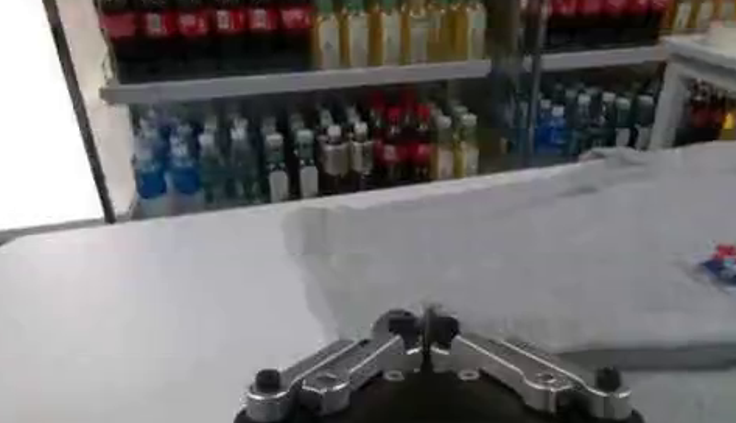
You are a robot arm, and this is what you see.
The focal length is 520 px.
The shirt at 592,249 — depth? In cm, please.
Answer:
roughly 40.3 centimetres
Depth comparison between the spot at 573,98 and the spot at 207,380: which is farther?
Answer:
the spot at 573,98
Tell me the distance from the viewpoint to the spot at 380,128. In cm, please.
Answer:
roughly 128.8 centimetres
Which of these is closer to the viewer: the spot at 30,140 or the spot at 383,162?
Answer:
the spot at 383,162
